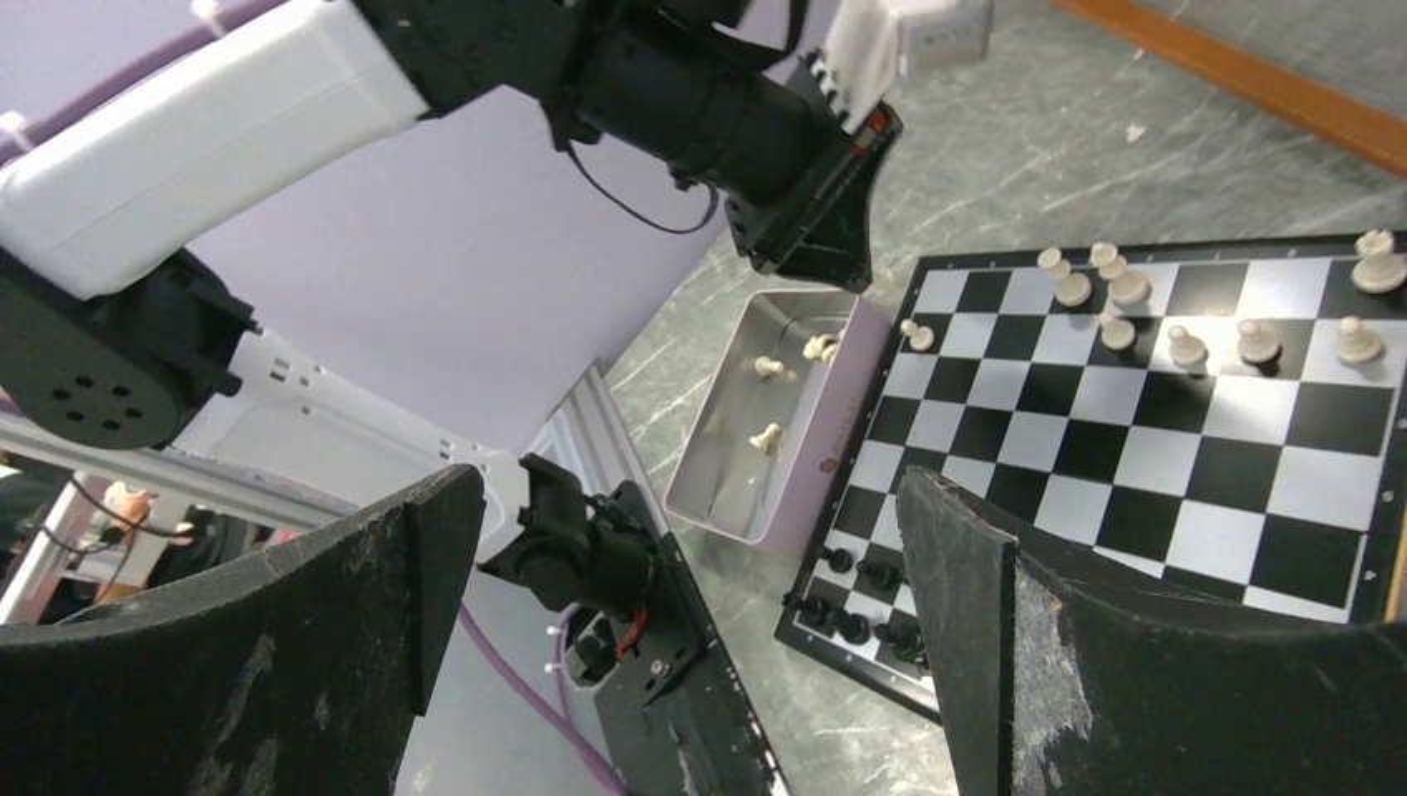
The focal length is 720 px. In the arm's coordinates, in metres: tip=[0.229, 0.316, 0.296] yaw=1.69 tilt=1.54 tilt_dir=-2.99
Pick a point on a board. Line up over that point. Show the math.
Board: at (1218, 471)
Where the gripper would land: (1125, 721)
Offset right in the picture ≈ 0.073 m
Offset up in the picture ≈ 0.095 m
Picture right, in the arm's axes = (cos(yaw), sin(yaw)) = (cos(1.69), sin(1.69)) = (-0.119, 0.993)
Picture up, in the arm's axes = (-sin(yaw), cos(yaw)) = (-0.993, -0.119)
Move = offset right × picture right + offset up × picture up = 0.073 × (-0.119, 0.993) + 0.095 × (-0.993, -0.119) = (-0.103, 0.061) m
New position = tip + move = (0.229, 0.316) + (-0.103, 0.061) = (0.126, 0.377) m
Distance to move = √((-0.103)² + 0.061²) = 0.120 m
Lined up already (within 0.02 m)? 0.120 ≥ 0.02, so no
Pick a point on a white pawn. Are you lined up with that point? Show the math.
White pawn: at (1072, 282)
Where the gripper would land: (1125, 721)
Offset right in the picture ≈ 0.049 m (measured parallel to the ground, though from here the point appears left of the landing spot)
Offset up in the picture ≈ 0.225 m
Picture right, in the arm's axes = (cos(yaw), sin(yaw)) = (cos(1.69), sin(1.69)) = (-0.119, 0.993)
Picture up, in the arm's axes = (-sin(yaw), cos(yaw)) = (-0.993, -0.119)
Move = offset right × picture right + offset up × picture up = 0.049 × (-0.119, 0.993) + 0.225 × (-0.993, -0.119) = (-0.229, 0.022) m
New position = tip + move = (0.229, 0.316) + (-0.229, 0.022) = (0.000, 0.338) m
Distance to move = √((-0.229)² + 0.022²) = 0.230 m
Lined up (within 0.02 m)? 0.230 ≥ 0.02, so no
